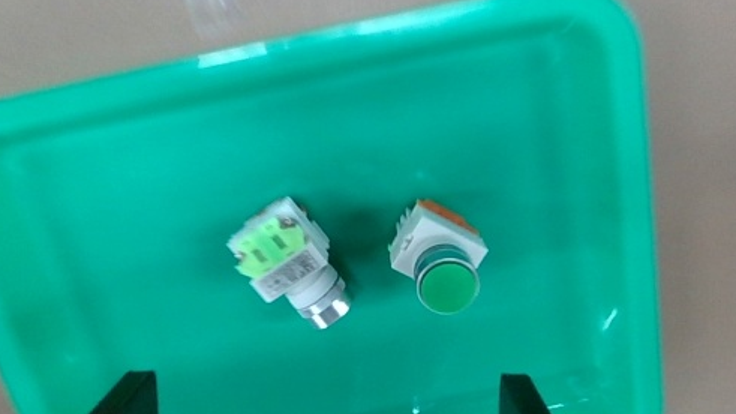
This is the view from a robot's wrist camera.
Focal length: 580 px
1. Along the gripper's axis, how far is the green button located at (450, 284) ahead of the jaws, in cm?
The green button located at (450, 284): 10.1 cm.
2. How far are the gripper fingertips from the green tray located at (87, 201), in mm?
Approximately 196 mm.
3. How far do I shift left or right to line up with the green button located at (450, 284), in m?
Estimate: 0.048 m to the right.
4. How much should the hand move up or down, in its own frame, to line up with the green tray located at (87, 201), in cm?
It's 3.2 cm up.
